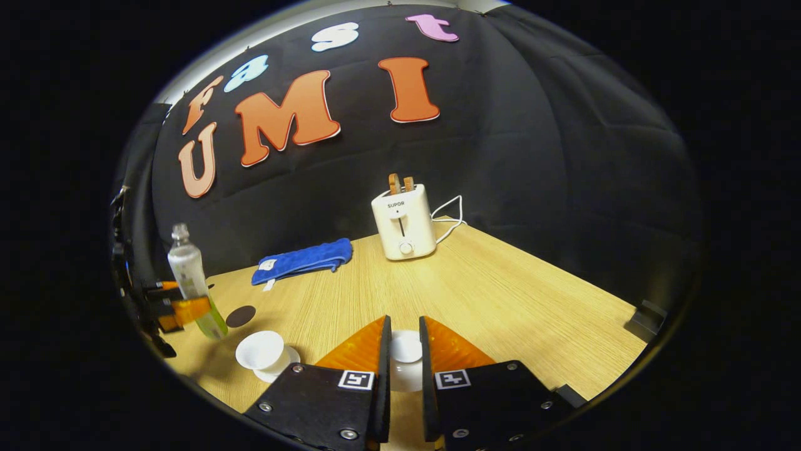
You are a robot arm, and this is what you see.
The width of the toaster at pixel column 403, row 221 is 12.2cm.
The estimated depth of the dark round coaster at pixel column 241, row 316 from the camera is 31.5cm.
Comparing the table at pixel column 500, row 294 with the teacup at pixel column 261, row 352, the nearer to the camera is the teacup.
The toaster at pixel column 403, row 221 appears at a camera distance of 43.0cm.
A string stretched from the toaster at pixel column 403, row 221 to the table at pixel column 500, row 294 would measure 25.9cm.
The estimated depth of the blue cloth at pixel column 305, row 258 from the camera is 56.5cm.
